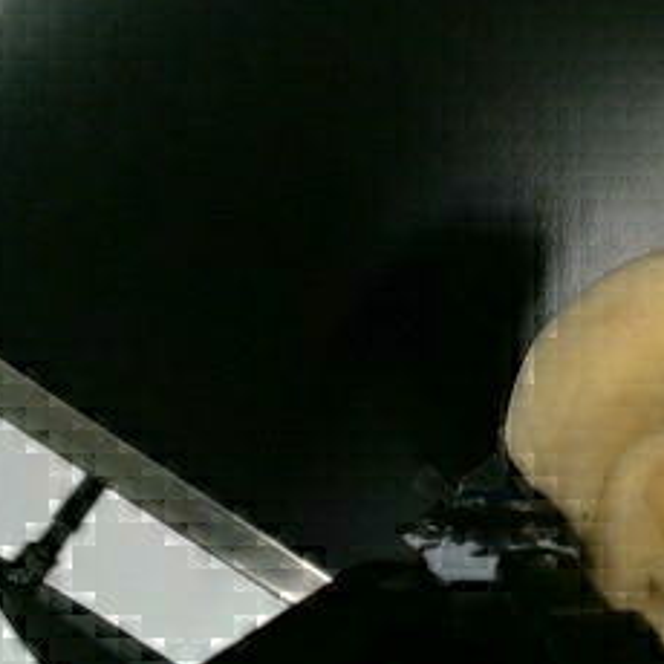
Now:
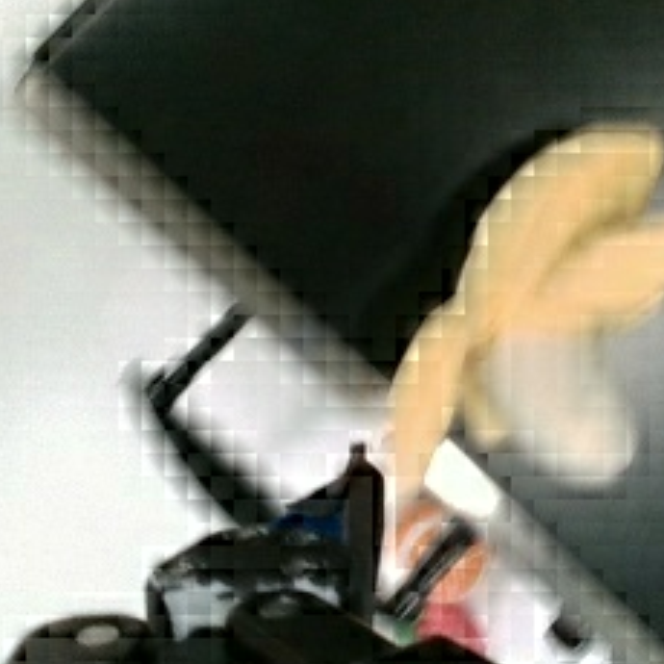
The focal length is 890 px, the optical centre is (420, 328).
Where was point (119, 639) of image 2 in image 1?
on the gripper
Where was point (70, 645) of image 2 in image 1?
on the gripper
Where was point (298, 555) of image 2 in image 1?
on the gripper
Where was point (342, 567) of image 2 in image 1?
on the gripper
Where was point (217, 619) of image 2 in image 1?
on the gripper
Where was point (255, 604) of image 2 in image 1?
on the gripper
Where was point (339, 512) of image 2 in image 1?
on the gripper
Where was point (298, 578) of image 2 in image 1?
on the gripper
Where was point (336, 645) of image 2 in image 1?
on the gripper
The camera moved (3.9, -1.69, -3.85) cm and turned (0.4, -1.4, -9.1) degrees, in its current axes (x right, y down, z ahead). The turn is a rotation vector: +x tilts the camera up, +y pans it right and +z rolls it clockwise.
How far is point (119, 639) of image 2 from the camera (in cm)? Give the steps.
Same point in image 1: it moves with the camera, so can't triangulate
Estimated depth: about 9.2 cm
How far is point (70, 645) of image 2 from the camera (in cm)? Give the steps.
Same point in image 1: it moves with the camera, so can't triangulate
Estimated depth: about 9.1 cm
